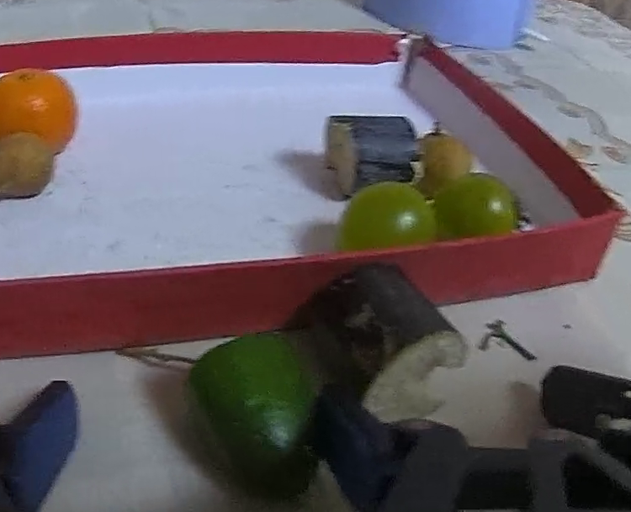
Pixel (488, 66) and pixel (397, 38) differ in depth, and the closer of them is pixel (397, 38).
Pixel (194, 324) and pixel (558, 331) differ in depth, and the closer of them is pixel (194, 324).
Measured from the camera, pixel (140, 193) is 25 centimeters away.
The estimated depth of pixel (479, 232) from the camera is 23 centimeters.
The scene depth at pixel (29, 94) is 23 centimeters.
Measured in 3D, the distance from pixel (488, 66) to pixel (479, 232) is 29 centimeters.
